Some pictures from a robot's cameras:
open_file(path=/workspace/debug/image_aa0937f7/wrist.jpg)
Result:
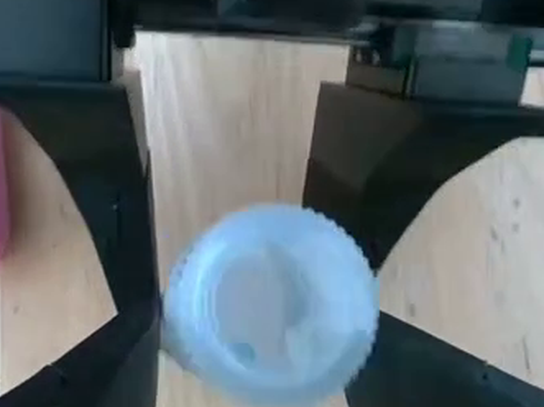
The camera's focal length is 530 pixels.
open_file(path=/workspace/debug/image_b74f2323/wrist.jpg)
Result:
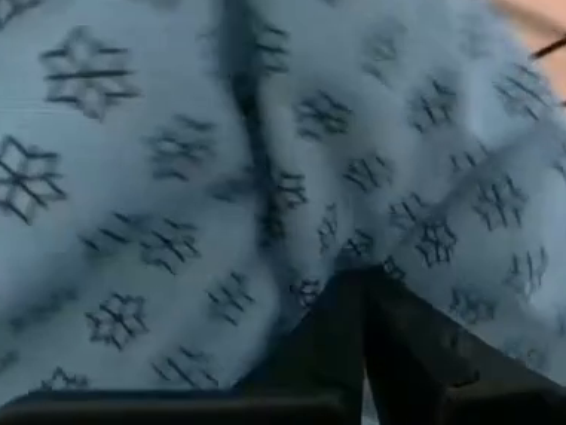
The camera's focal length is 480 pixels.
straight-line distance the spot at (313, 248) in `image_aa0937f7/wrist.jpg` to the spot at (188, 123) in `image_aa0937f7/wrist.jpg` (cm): 11
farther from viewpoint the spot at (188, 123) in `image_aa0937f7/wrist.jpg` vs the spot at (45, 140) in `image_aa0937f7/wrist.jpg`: spot at (188, 123) in `image_aa0937f7/wrist.jpg`
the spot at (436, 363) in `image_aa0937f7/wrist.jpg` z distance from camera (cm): 8
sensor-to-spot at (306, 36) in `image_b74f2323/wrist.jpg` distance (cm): 8
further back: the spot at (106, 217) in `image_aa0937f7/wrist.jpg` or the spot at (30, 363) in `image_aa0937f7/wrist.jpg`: spot at (30, 363) in `image_aa0937f7/wrist.jpg`
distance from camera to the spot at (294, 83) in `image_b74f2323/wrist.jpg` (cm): 9
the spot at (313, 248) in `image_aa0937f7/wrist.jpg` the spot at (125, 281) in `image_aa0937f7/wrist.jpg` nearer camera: spot at (313, 248) in `image_aa0937f7/wrist.jpg`
